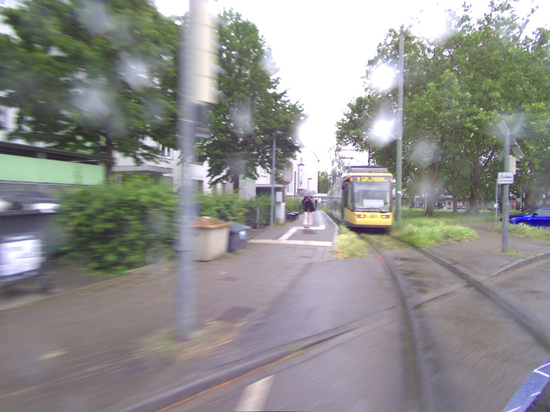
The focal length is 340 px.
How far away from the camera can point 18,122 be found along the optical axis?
882 cm

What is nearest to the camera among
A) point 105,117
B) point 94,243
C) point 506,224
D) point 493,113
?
point 94,243

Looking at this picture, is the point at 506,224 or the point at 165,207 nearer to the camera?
the point at 165,207

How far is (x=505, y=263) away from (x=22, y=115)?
12.6 meters

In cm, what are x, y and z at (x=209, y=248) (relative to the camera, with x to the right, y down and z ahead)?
(-144, 90, 756)

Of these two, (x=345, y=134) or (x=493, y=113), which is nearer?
(x=493, y=113)

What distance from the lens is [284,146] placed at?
18028 millimetres

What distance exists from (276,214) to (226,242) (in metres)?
8.99

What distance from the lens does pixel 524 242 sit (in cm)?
1300

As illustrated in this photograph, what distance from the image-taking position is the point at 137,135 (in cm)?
1060

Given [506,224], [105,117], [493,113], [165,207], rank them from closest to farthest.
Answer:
[165,207] < [105,117] < [506,224] < [493,113]

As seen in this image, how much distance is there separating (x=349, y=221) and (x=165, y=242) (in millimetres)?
11476

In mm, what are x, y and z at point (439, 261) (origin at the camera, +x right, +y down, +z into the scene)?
(4172, 1367, 8747)

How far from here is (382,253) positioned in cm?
1018

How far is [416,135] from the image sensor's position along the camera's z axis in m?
21.6

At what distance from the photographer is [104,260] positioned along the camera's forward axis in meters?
6.41

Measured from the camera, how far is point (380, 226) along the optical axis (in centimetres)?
1670

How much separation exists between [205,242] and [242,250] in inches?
76.4

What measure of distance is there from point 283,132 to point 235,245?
8.95 m

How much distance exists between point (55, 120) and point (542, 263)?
13602 mm

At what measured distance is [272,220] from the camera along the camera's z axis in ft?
55.0

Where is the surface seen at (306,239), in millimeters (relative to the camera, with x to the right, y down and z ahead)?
(1137, 1139, 12264)

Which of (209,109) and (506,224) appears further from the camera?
(506,224)
